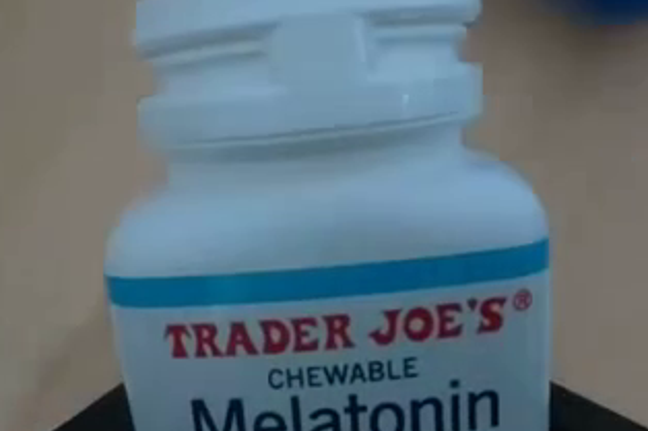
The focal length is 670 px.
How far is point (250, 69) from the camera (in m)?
0.067
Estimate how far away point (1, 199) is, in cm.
17.5
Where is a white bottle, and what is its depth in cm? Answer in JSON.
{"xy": [331, 256], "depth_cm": 6.4}
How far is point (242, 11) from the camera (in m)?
0.064
